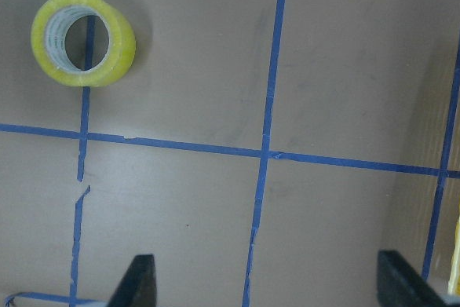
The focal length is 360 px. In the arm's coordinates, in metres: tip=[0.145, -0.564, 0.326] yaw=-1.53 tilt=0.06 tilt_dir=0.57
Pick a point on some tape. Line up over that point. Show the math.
Tape: at (58, 14)
Going straight down, the gripper lands at: (255, 162)
Error right in the image: about -0.230 m
Error up in the image: about 0.189 m
Image right, in the arm's axes = (cos(yaw), sin(yaw)) = (cos(-1.53), sin(-1.53)) = (0.041, -0.999)
Image up, in the arm's axes = (-sin(yaw), cos(yaw)) = (0.999, 0.041)
Move = error right * image right + error up * image up = -0.230 * (0.041, -0.999) + 0.189 * (0.999, 0.041) = (0.179, 0.238) m
New position = tip + move = (0.145, -0.564) + (0.179, 0.238) = (0.324, -0.326) m
Length of the move = sqrt(0.179^2 + 0.238^2) = 0.298 m
Already lined up (within 0.02 m)? 0.298 >= 0.02, so no
